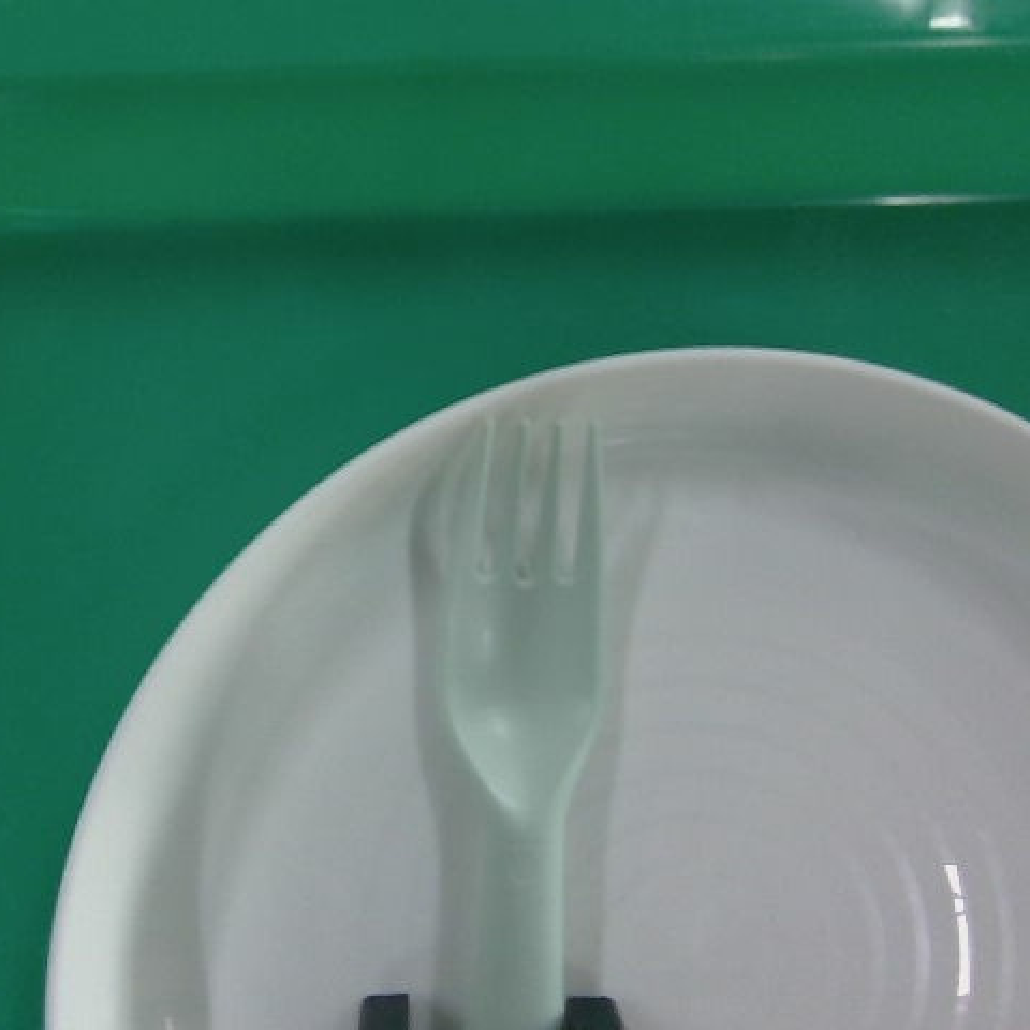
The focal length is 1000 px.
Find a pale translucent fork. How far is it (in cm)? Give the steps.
Location: (518, 687)
Opposite edges: (440, 725), (597, 725)
Apparent size = 597 − 440 = 157 px
Real size ≈ 2.4 cm
Depth = focal length × real size ÷ apparent size = 1000 × 2.4 ÷ 157 = 15.3 cm
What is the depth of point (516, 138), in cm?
14.2
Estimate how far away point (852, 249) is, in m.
0.16
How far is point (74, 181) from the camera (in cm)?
14.7
